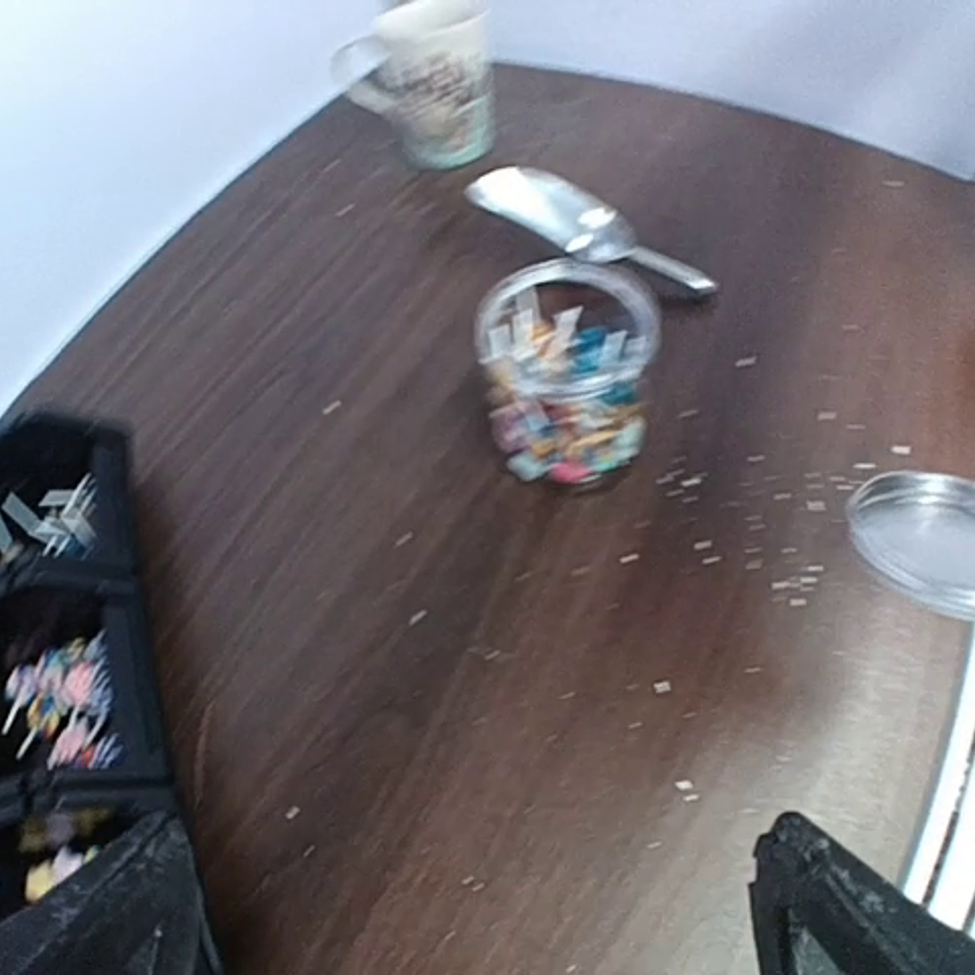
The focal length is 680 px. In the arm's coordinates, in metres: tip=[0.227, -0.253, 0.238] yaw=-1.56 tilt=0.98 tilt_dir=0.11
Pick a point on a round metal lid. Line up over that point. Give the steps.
Round metal lid: pixel (941, 537)
Spot straight below the gripper: (544, 878)
Gap right in the picture ≈ 0.169 m
Gap up in the picture ≈ 0.107 m
Picture right, in the arm's axes = (cos(yaw), sin(yaw)) = (cos(-1.56), sin(-1.56)) = (0.011, -1.000)
Picture up, in the arm's axes = (-sin(yaw), cos(yaw)) = (1.000, 0.011)
Move = gap right × picture right + gap up × picture up = 0.169 × (0.011, -1.000) + 0.107 × (1.000, 0.011) = (0.109, -0.168) m
Target = tip + move = (0.227, -0.253) + (0.109, -0.168) = (0.336, -0.421) m
Distance to move = √(0.109² + (-0.168)²) = 0.200 m
Lined up already (within 0.02 m)? 0.200 ≥ 0.02, so no
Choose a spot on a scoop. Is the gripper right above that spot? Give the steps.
Scoop: pixel (553, 208)
Spot straight below the gripper: (544, 878)
Gap right in the picture ≈ 0.029 m
Gap up in the picture ≈ 0.408 m
Picture right, in the arm's axes = (cos(yaw), sin(yaw)) = (cos(-1.56), sin(-1.56)) = (0.011, -1.000)
Picture up, in the arm's axes = (-sin(yaw), cos(yaw)) = (1.000, 0.011)
Move = gap right × picture right + gap up × picture up = 0.029 × (0.011, -1.000) + 0.408 × (1.000, 0.011) = (0.408, -0.025) m
Target = tip + move = (0.227, -0.253) + (0.408, -0.025) = (0.635, -0.278) m
Distance to move = √(0.408² + (-0.025)²) = 0.409 m
Lined up (within 0.02 m)? 0.409 ≥ 0.02, so no
